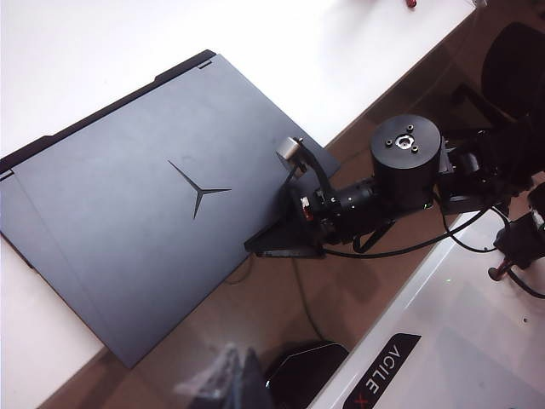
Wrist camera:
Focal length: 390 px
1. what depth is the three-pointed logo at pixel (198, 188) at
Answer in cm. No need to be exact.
roughly 47 cm
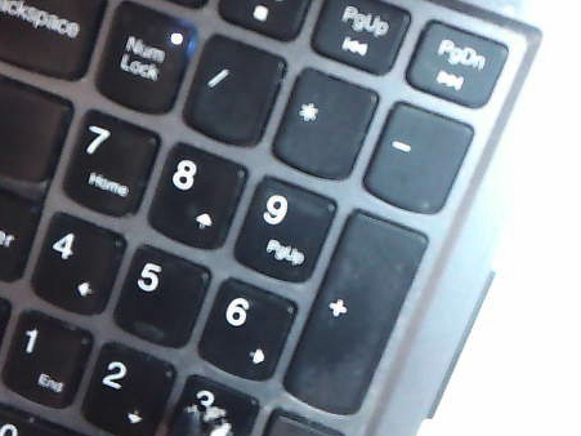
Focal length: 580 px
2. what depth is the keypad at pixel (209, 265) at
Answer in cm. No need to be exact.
roughly 10 cm
